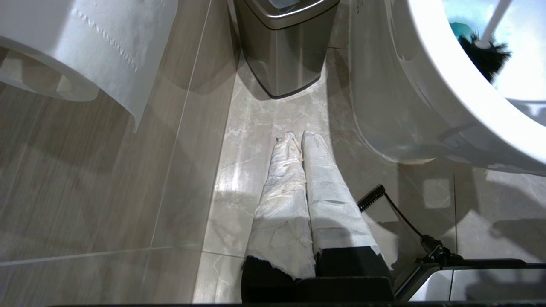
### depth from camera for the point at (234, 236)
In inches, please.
Roughly 27.3 inches.

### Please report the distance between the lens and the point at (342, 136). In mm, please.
Roughly 769 millimetres from the viewpoint.

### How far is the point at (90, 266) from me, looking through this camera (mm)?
Roughly 290 millimetres.

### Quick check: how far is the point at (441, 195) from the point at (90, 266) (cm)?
roughly 76.6 centimetres

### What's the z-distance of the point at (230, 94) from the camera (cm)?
Maybe 80.2 centimetres.

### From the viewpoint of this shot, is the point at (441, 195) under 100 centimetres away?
yes

